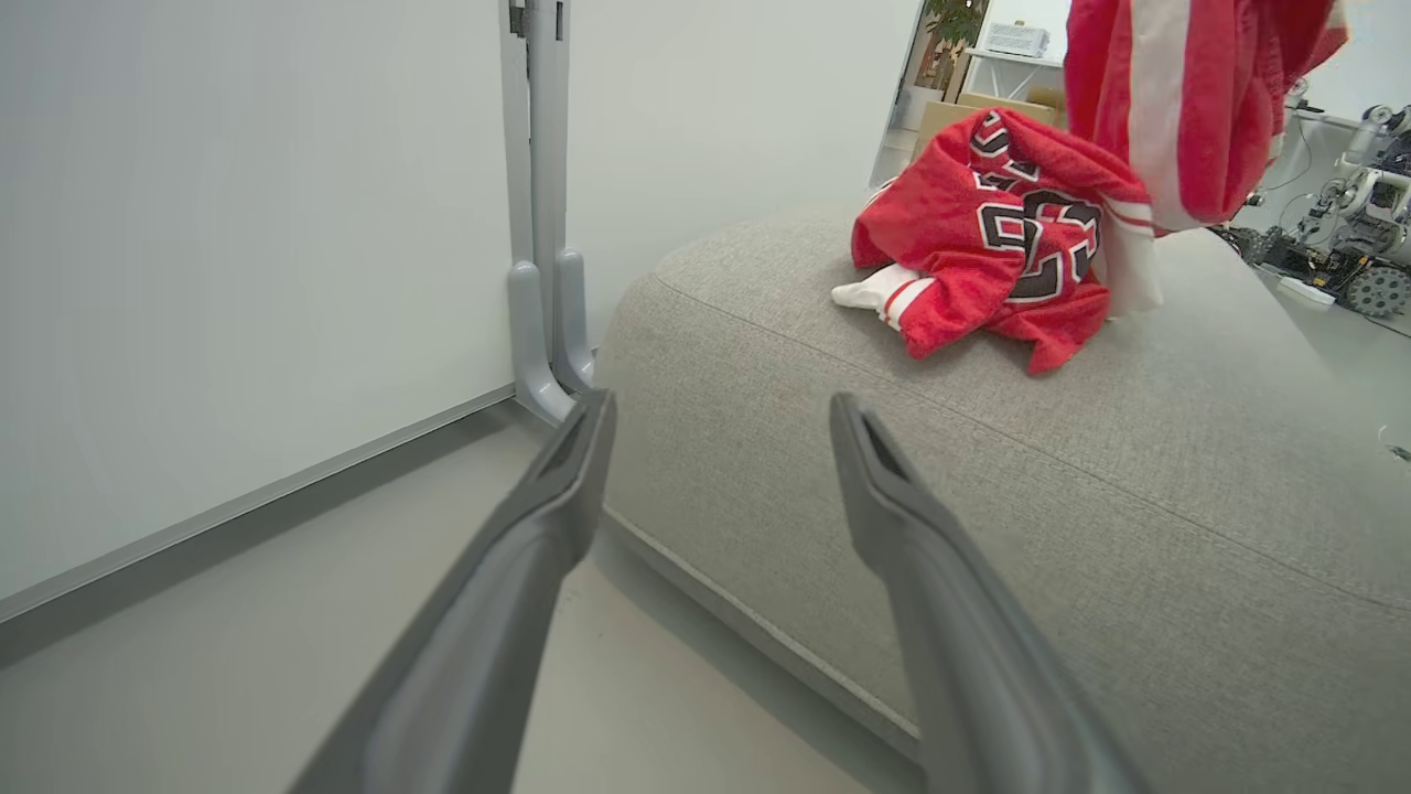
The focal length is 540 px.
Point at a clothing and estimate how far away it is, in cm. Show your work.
Location: (1011, 218)
Endpoints: (900, 175), (1102, 320)
Size in pixels = √((1102 - 900)² + (320 - 175)²) = 249 px
True size ≈ 14.7 cm
Depth = focal length × true size / size in pixels = 540 × 14.7 / 249 = 31.9 cm
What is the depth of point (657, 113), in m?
0.696
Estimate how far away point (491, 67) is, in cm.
50.5
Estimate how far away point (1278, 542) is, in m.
0.241
